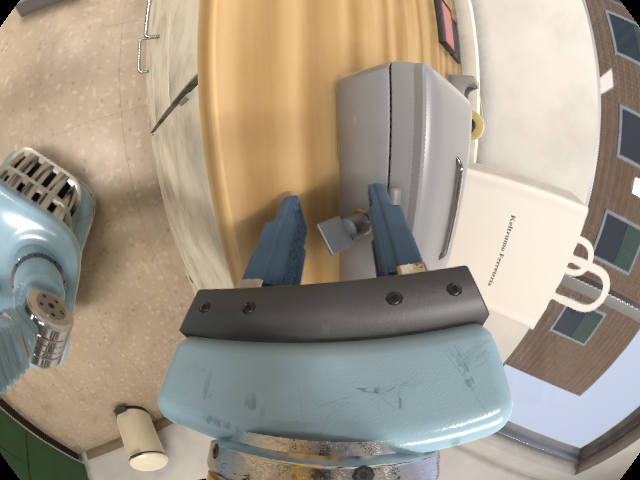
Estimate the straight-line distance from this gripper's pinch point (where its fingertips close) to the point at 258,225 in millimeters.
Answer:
54

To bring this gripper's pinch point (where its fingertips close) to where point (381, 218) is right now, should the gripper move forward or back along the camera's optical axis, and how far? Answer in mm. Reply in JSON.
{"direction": "back", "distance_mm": 44}

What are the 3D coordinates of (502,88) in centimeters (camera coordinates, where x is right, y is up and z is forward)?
(44.3, 36.8, 35.0)

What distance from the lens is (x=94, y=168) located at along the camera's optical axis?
1.762 ft

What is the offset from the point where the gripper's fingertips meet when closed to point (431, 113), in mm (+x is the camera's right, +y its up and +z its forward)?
(60, 59, -32)

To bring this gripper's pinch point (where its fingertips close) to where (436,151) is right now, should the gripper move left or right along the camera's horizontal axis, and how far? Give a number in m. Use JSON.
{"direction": "right", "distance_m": 0.068}

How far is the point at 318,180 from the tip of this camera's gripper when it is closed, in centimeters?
4.2

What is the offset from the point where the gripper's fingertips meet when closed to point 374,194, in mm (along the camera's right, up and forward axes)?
(20, 4, -25)

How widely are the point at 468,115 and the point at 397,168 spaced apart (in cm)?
14.1

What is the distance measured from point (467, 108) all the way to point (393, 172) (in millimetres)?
140

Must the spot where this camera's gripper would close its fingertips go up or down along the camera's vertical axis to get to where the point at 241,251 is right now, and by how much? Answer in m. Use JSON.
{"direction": "down", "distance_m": 0.029}

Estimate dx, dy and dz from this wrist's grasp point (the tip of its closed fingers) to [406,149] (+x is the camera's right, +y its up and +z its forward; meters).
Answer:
(0.046, 0.038, -0.015)

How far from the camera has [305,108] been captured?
149 millimetres

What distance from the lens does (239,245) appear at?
5.88 inches

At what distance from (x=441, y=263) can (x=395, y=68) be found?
216 millimetres

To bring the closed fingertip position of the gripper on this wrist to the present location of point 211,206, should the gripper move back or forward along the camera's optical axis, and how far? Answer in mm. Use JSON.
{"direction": "forward", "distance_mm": 84}

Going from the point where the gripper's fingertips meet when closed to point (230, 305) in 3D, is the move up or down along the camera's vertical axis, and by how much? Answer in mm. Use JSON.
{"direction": "down", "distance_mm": 43}

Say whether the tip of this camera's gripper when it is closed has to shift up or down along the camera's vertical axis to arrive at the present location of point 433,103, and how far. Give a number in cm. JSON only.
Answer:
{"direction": "up", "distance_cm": 6.5}

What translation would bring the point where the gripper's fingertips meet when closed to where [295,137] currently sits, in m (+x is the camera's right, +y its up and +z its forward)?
(-0.028, 0.051, 0.001)

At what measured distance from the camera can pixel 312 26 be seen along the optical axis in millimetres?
122
